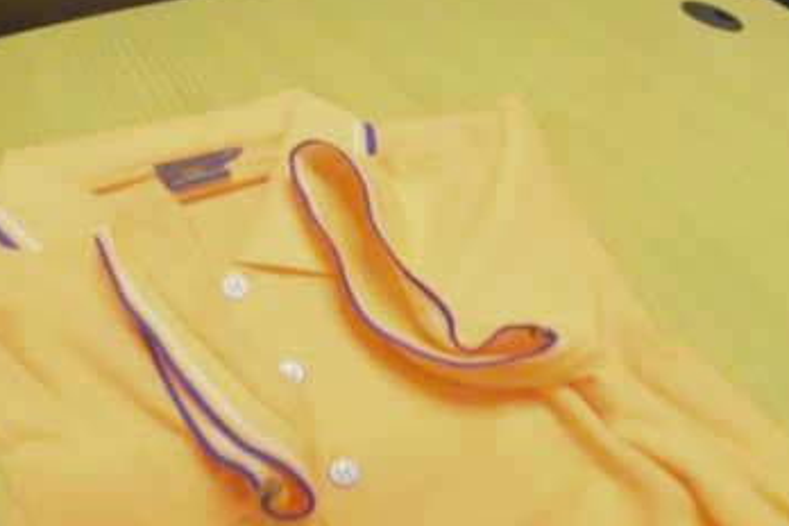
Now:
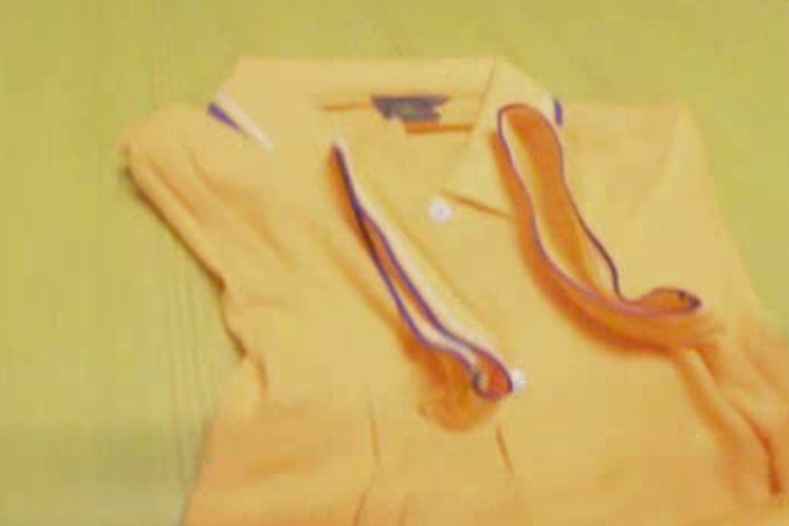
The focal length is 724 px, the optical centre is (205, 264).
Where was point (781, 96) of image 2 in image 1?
[628, 63]
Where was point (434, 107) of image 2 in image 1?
[224, 164]
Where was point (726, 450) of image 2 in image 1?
[635, 496]
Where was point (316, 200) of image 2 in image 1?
[85, 304]
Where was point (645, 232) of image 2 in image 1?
[485, 257]
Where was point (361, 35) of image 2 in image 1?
[144, 97]
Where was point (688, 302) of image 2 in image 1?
[541, 338]
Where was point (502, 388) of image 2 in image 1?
[302, 504]
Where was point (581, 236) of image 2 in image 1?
[403, 282]
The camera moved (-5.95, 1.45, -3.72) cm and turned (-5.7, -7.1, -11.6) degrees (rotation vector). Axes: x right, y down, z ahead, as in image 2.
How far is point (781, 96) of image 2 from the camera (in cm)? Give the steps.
In image 1: (628, 63)
Lens distortion: too large to triangulate
Depth ~ 40.5 cm
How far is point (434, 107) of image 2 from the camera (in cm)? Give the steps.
In image 1: (224, 164)
Lens distortion: too large to triangulate
Depth ~ 37.1 cm
